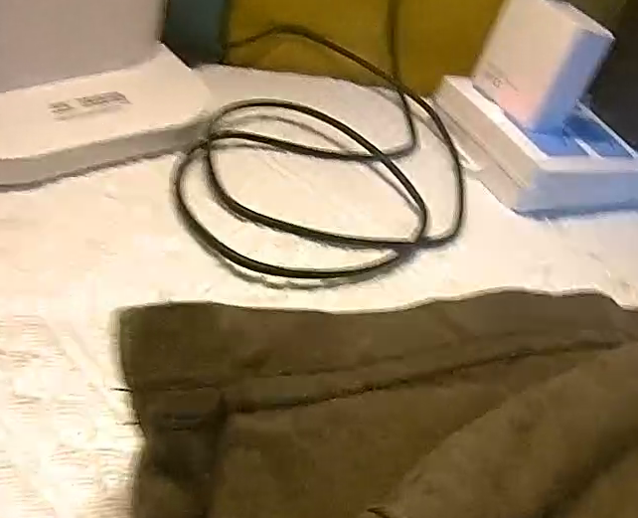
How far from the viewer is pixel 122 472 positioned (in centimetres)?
12.6

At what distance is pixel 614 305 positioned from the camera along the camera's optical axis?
0.190 metres

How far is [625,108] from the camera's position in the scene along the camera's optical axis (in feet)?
0.955

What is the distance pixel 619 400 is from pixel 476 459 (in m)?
0.060

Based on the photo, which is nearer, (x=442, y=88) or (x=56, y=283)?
(x=56, y=283)

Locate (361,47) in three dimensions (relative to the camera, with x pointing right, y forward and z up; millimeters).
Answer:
(20, 293, 107)

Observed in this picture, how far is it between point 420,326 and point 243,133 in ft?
0.386

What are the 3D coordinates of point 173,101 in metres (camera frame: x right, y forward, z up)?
(-0.054, 0.223, 0.061)

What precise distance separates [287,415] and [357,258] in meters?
0.094

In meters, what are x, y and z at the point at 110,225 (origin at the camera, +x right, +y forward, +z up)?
(-0.064, 0.182, 0.012)

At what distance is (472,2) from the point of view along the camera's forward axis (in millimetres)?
263

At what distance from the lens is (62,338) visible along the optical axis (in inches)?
5.80

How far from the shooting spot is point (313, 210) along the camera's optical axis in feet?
0.700

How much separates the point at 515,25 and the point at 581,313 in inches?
5.65

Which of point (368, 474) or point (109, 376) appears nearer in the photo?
point (368, 474)

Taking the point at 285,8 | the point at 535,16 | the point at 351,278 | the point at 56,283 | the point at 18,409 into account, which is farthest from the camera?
the point at 285,8

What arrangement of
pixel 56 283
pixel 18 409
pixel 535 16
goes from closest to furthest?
pixel 18 409, pixel 56 283, pixel 535 16

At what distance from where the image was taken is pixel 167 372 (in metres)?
0.101

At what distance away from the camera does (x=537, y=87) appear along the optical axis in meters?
0.250

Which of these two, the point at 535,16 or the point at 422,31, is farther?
the point at 422,31

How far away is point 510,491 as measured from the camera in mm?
117

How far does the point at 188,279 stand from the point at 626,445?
13.2 cm
